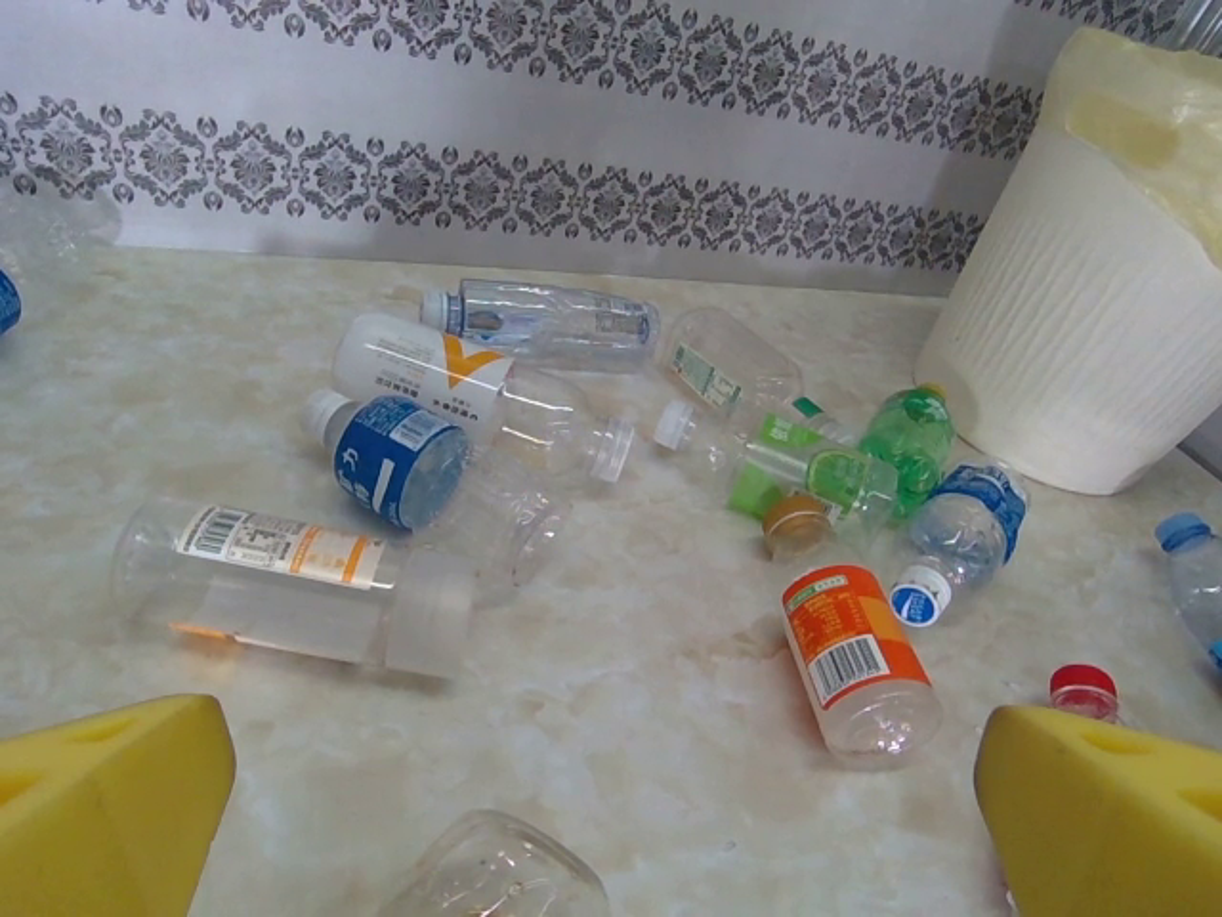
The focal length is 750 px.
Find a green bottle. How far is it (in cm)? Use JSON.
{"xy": [909, 434], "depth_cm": 53.6}
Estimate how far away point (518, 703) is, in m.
0.364
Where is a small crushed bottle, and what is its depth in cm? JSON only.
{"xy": [875, 705], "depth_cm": 35.5}
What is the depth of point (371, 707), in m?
0.344
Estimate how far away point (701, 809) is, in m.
0.345
